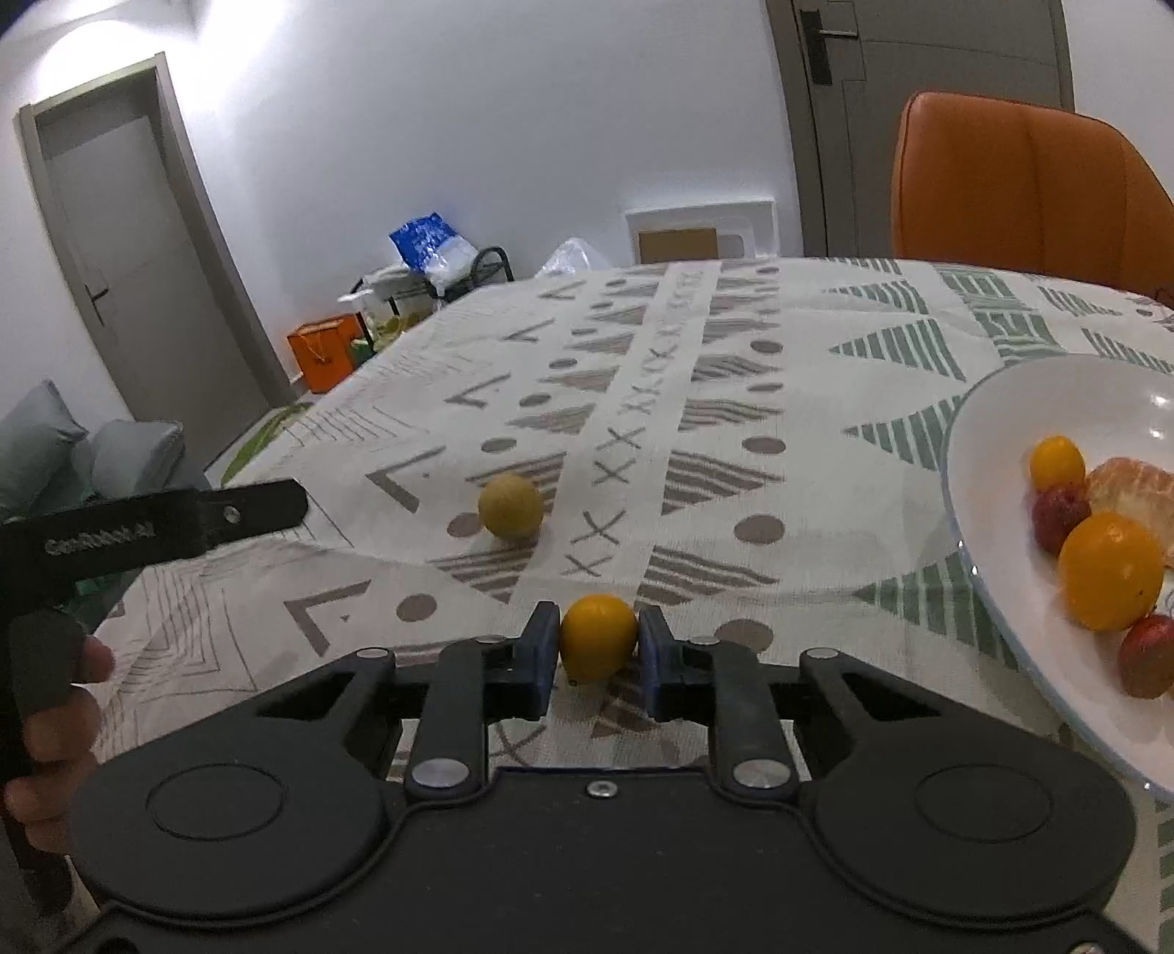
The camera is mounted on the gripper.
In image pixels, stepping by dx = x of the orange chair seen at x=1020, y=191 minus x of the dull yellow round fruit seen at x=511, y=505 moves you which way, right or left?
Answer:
right
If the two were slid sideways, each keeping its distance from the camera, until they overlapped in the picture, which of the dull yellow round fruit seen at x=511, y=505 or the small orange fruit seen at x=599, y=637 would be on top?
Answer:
the small orange fruit
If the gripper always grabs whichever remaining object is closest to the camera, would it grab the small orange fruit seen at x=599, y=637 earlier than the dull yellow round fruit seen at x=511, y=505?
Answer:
yes
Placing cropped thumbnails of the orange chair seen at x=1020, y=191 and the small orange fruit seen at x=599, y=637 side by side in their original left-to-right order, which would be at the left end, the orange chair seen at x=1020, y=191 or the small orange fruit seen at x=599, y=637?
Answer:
the small orange fruit
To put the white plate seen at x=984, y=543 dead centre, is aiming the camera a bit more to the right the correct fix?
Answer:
yes
